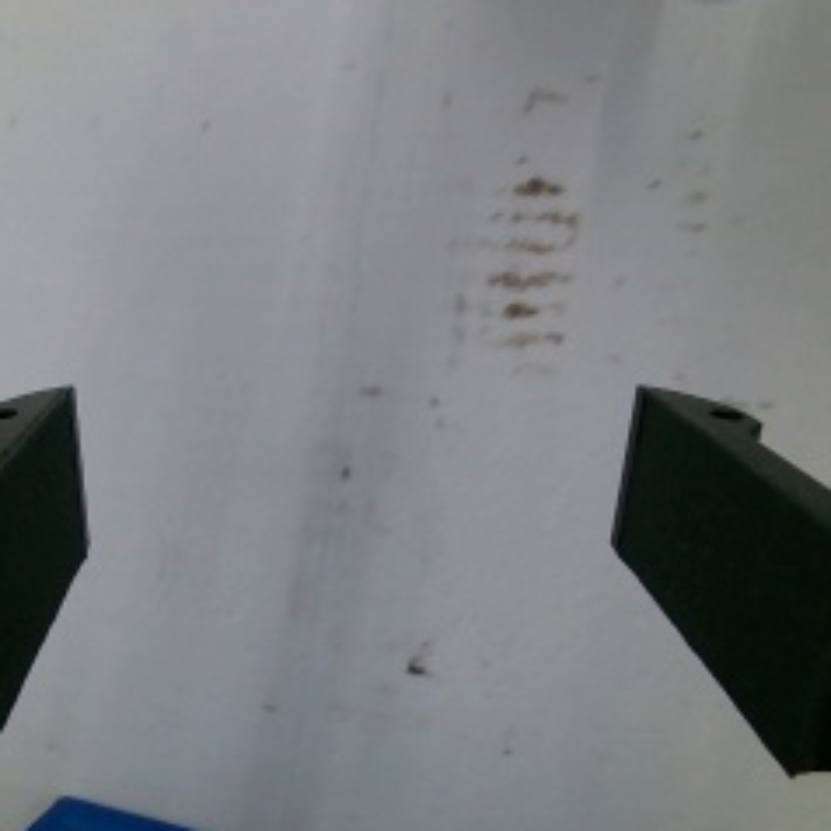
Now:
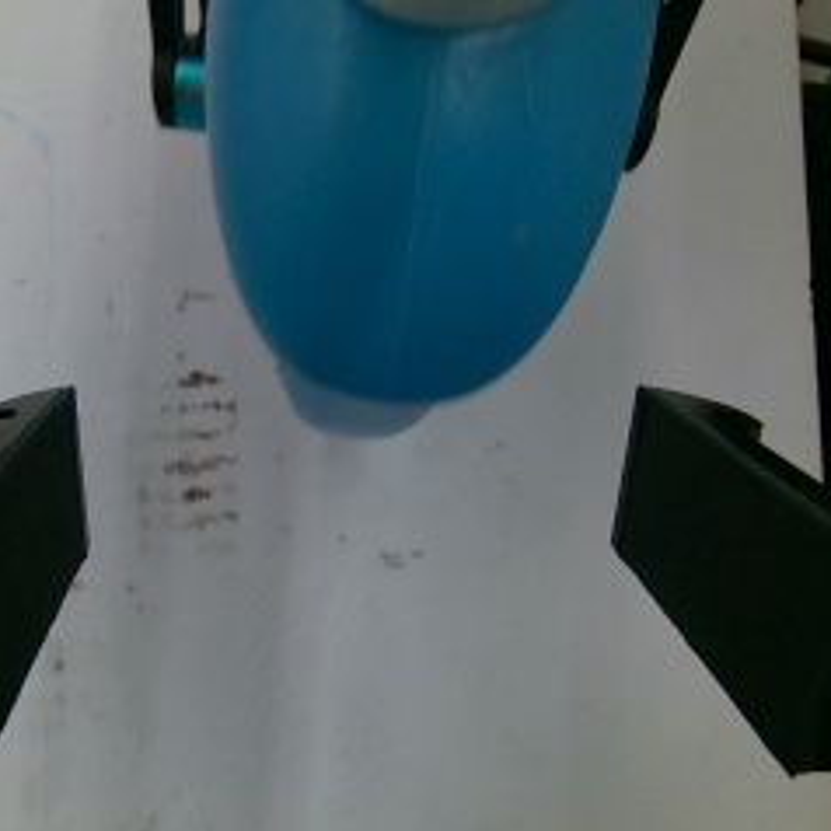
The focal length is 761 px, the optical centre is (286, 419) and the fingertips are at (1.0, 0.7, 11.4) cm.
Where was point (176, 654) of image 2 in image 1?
[475, 476]
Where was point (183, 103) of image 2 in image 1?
out of view
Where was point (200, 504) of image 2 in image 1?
[523, 322]
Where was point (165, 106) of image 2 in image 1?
out of view
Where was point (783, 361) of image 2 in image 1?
out of view
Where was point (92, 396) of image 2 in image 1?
[412, 195]
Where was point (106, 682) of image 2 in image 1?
[395, 497]
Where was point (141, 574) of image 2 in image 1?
[447, 388]
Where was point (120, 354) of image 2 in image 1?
[453, 152]
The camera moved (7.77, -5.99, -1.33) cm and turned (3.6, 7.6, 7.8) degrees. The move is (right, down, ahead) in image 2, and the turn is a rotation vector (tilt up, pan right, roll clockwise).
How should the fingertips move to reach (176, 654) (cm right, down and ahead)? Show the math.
Same point in image 1: (475, 476)
Lens distortion: small
Corrected for the turn = (475, 476) rotated by (-3.6, -7.6, -7.8) degrees = (381, 503)
Parallax in x = 381 - 176 = 205 px
Pixels from centre = 381 - 286 = 95 px
Depth = (focal length * move right - pixels from centre * move ahead) / parallax = (761 * 7.77 - 95 * (-1.33)) / 205 = (5912.97 - (-126.35)) / 205 = 6039.32 / 205 = 29.5 cm
Right of the camera = (x - centre x) * depth / focal length = (176 - 286) * 29.5 / 761 = -4.3 cm
Down from the camera = (y - centre y) * depth / focal length = (654 - 419) * 29.5 / 761 = 9.1 cm
From the fingertips = (right, down, depth) - fingertips = (-4.3, 9.1, 29.5) - (1.0, 0.7, 11.4) = (-5.3, 8.4, 18.1) cm
Between the fingers? no
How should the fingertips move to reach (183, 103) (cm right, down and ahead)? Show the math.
Same point in image 1: out of view, so can't triangulate
Depth ~ 15.0 cm
Right of the camera = (x - centre x) * depth / focal length = (183 - 286) * 15.0 / 761 = -2.0 cm
Down from the camera = (y - centre y) * depth / focal length = (103 - 419) * 15.0 / 761 = -6.2 cm
From the fingertips = (right, down, depth) - fingertips = (-2.0, -6.2, 15.0) - (1.0, 0.7, 11.4) = (-3.0, -6.9, 3.6) cm
Between the fingers? no
